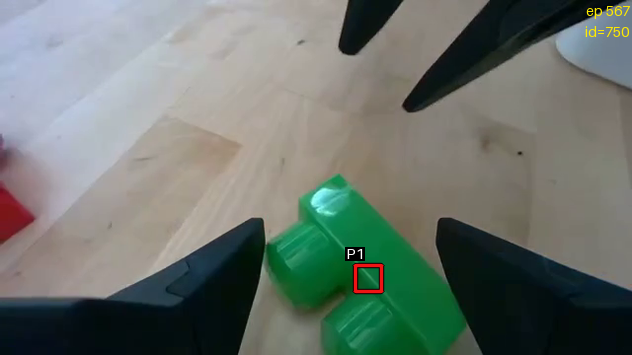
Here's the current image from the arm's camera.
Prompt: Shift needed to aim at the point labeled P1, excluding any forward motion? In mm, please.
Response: right by 4 millimetres, down by 4 millimetres

